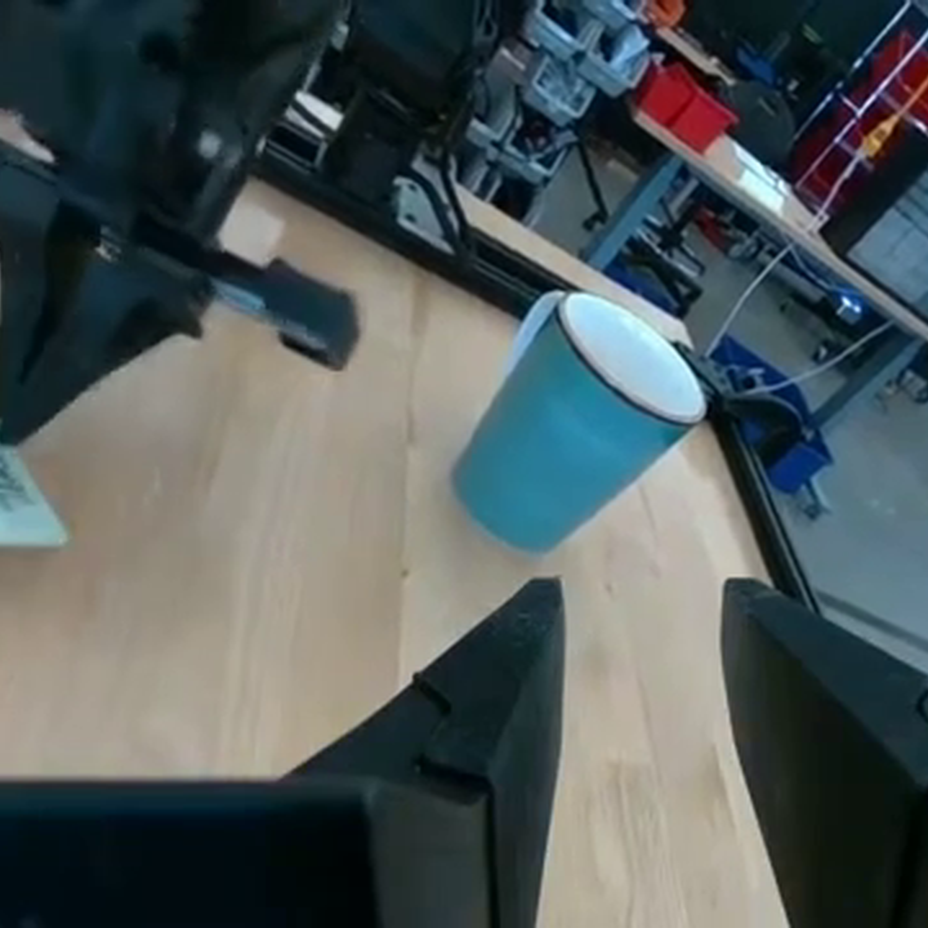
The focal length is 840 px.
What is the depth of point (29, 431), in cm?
28.2
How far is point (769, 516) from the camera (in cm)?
65.1
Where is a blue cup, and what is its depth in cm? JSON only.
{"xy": [596, 403], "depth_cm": 39.0}
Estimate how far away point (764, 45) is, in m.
3.963
